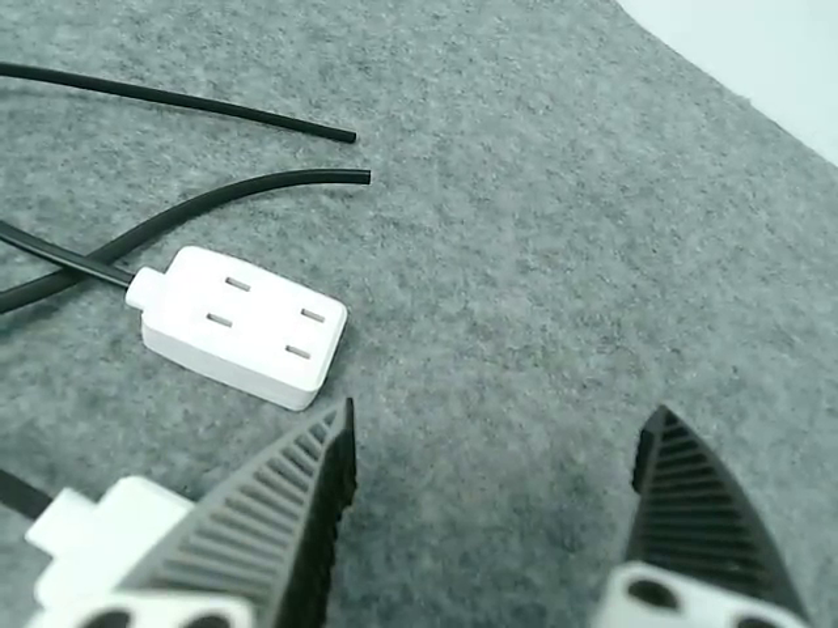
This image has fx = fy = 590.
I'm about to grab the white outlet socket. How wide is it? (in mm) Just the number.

33

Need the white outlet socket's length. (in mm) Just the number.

56

